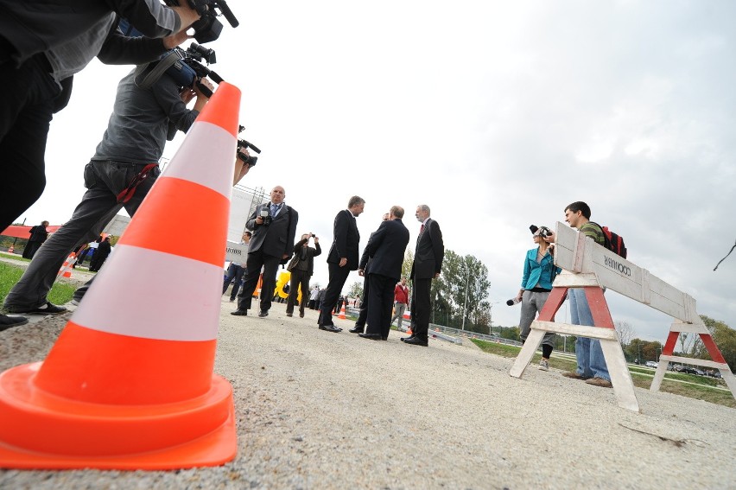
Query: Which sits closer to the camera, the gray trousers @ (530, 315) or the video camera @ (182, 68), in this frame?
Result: video camera
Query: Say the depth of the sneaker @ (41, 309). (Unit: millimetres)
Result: 2027
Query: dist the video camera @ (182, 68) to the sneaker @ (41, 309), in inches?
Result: 60.9
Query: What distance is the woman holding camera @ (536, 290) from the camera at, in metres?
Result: 4.088
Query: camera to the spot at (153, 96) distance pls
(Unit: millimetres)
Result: 2275
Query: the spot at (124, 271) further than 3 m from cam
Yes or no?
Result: No
